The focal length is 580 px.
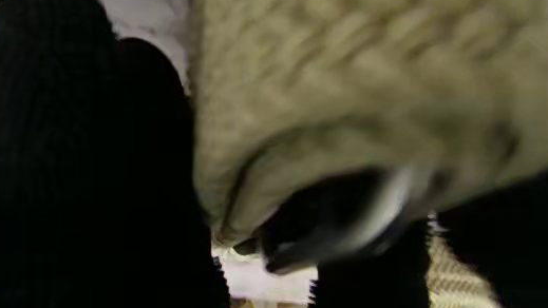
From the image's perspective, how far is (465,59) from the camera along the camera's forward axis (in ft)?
0.20

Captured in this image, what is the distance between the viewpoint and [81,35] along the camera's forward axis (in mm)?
70

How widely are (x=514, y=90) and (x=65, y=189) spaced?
49 millimetres

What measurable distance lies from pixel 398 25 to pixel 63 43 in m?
0.04

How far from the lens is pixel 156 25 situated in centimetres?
10.3

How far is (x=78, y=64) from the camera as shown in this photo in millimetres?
69

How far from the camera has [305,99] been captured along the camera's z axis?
6.4cm

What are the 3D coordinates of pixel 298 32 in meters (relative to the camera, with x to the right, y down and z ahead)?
(0.002, -0.013, 0.065)

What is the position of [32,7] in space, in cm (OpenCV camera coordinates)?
(-3.0, -1.8, 6.8)

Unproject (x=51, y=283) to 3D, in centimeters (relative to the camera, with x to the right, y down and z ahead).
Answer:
(-2.6, 1.5, 6.4)

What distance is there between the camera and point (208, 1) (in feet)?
0.25

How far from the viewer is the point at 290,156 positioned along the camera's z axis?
0.220 feet

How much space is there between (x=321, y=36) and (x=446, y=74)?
0.043 ft

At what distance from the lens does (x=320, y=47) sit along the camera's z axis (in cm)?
6.3

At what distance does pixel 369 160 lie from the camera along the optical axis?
2.62 inches
